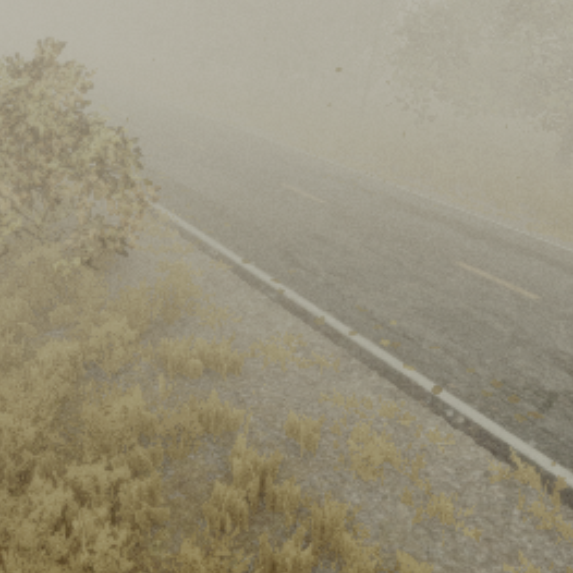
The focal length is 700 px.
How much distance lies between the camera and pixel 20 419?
253 inches

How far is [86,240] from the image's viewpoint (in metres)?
10.6

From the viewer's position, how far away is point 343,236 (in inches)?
516

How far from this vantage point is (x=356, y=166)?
798 inches

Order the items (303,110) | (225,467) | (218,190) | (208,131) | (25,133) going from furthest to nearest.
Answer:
(303,110) > (208,131) > (218,190) > (25,133) > (225,467)

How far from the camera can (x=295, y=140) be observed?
2350 cm

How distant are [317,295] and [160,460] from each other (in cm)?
449

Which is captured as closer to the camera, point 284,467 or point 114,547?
point 114,547

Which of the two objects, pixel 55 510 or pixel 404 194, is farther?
pixel 404 194

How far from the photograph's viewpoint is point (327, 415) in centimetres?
795

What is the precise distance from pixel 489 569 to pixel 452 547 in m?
0.30

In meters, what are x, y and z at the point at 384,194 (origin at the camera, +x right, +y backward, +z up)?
(2.23, -16.84, 2.25)

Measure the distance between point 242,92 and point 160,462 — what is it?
28700 millimetres

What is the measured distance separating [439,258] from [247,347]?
5.01 meters

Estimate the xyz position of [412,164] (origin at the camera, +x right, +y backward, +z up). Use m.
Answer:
(3.52, -20.45, 3.60)

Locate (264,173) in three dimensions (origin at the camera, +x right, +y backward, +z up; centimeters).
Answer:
(-57, -1692, 281)

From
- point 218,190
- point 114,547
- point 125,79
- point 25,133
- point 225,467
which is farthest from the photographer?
point 125,79

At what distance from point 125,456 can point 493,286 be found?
7257mm

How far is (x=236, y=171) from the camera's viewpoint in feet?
54.9

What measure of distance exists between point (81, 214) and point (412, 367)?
4.89 metres

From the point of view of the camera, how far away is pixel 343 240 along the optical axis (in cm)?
1287

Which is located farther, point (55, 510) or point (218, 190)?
point (218, 190)

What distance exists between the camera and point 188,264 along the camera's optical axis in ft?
37.0
